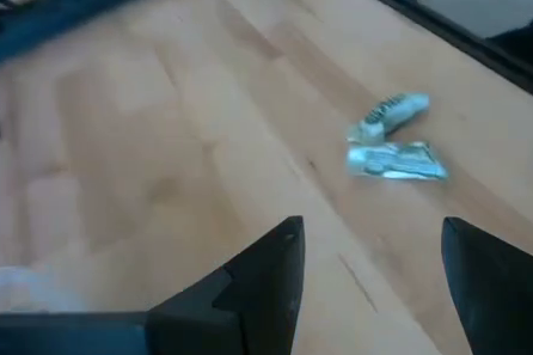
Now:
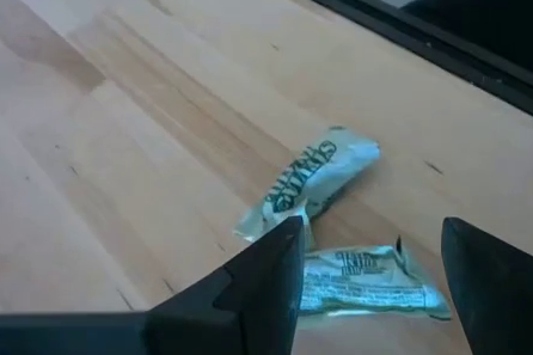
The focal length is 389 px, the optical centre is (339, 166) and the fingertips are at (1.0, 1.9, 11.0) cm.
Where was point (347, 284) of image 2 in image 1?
[397, 158]
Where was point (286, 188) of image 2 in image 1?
[374, 114]
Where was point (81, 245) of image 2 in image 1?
[266, 136]
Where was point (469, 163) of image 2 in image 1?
[482, 117]
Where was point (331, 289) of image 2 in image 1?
[389, 160]
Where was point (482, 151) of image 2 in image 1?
[492, 111]
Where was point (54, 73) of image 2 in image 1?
[253, 49]
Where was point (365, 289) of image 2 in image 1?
[406, 161]
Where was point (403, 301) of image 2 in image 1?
[425, 169]
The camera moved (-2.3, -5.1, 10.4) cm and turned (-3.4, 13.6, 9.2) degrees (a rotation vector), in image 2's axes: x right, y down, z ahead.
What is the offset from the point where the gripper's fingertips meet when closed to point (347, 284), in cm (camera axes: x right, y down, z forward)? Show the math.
Same point in image 1: (397, 158)
Lens distortion: small
Corrected for the turn = (397, 158) rotated by (3.4, -13.6, -9.2) degrees = (301, 133)
Disparity in y = 133 - 284 = -151 px
Pixels from centre = 133 - 166 = -33 px
Depth = (focal length * move down - pixels from centre * move ahead) / disparity = (389 * (-5.1) - (-33) * 10.4) / (-151) = (-1983.9 - (-343.2)) / (-151) = -1640.7 / (-151) = 10.9 cm
Right of the camera = (x - centre x) * depth / focal length = (347 - 339) * 10.9 / 389 = 0.2 cm
Down from the camera = (y - centre y) * depth / focal length = (284 - 166) * 10.9 / 389 = 3.3 cm
From the fingertips = (right, down, depth) - fingertips = (0.2, 3.3, 10.9) - (1.0, 1.9, 11.0) = (-0.8, 1.4, -0.1) cm
Between the fingers? maybe
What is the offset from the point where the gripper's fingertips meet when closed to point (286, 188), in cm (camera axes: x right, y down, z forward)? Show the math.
Same point in image 1: (374, 114)
Lens distortion: small
Corrected for the turn = (374, 114) rotated by (3.4, -13.6, -9.2) degrees = (271, 92)
Disparity in y = 92 - 188 = -96 px
Pixels from centre = 92 - 166 = -74 px
Depth = (focal length * move down - pixels from centre * move ahead) / disparity = (389 * (-5.1) - (-74) * 10.4) / (-96) = (-1983.9 - (-769.6)) / (-96) = -1214.3 / (-96) = 12.6 cm
Right of the camera = (x - centre x) * depth / focal length = (286 - 339) * 12.6 / 389 = -1.7 cm
Down from the camera = (y - centre y) * depth / focal length = (188 - 166) * 12.6 / 389 = 0.7 cm
From the fingertips = (right, down, depth) - fingertips = (-1.7, 0.7, 12.6) - (1.0, 1.9, 11.0) = (-2.7, -1.2, 1.6) cm
Between the fingers? no
